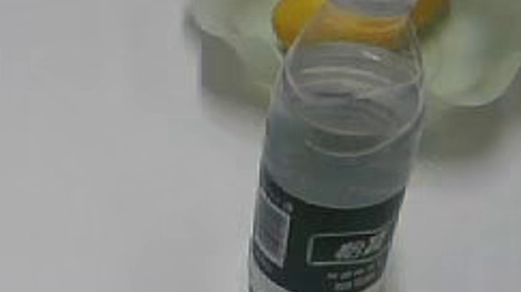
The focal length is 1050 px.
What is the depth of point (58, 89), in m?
0.563
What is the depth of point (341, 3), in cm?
35.6
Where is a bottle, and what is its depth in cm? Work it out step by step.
Pixel: (346, 119)
Edges: (271, 110), (416, 142)
Apparent size = √((416 - 271)² + (142 - 110)²) = 148 px
Actual size ≈ 5.4 cm
Depth = focal length · actual size / apparent size = 1050 · 5.4 / 148 = 38.3 cm
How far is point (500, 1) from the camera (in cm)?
58.8
